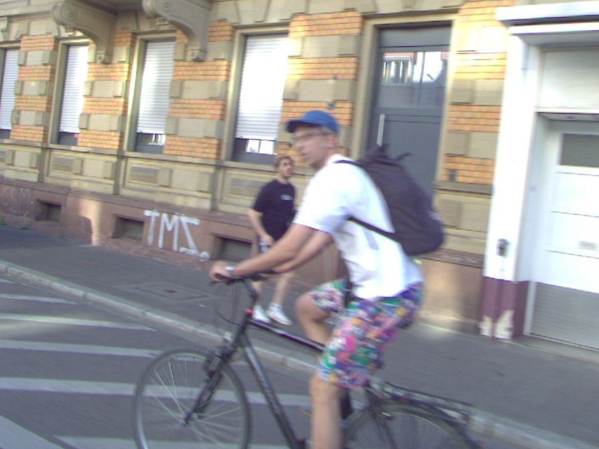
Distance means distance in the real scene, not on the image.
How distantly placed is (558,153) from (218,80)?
5.29 meters

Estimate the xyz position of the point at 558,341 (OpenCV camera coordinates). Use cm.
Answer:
(303, 132, 735)

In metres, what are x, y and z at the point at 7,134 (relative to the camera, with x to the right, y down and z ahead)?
(-6.79, -2.02, 14.68)

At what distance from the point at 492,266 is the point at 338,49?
140 inches

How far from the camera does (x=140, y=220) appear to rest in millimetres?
10860

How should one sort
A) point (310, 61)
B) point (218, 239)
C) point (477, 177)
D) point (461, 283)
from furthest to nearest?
point (218, 239)
point (310, 61)
point (477, 177)
point (461, 283)

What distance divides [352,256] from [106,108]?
987 cm

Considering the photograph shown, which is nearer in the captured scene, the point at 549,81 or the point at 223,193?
the point at 549,81

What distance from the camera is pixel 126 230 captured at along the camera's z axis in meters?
11.5

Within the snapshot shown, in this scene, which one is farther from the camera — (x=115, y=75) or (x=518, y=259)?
(x=115, y=75)

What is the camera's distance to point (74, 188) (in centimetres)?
1208

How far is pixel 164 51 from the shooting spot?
11.2 m

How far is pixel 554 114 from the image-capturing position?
688cm

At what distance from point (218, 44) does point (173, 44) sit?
142cm

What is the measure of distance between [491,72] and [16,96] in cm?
1028

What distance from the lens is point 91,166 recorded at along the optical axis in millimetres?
11797

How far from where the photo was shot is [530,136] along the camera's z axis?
7.06m

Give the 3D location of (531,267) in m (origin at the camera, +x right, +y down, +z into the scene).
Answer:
(2.75, 0.48, 7.39)

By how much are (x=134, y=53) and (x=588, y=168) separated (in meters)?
8.00

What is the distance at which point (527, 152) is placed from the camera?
23.3 ft

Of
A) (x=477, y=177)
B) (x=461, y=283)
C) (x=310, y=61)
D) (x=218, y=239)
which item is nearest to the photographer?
(x=461, y=283)

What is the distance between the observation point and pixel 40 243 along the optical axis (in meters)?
11.4

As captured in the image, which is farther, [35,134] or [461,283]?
[35,134]
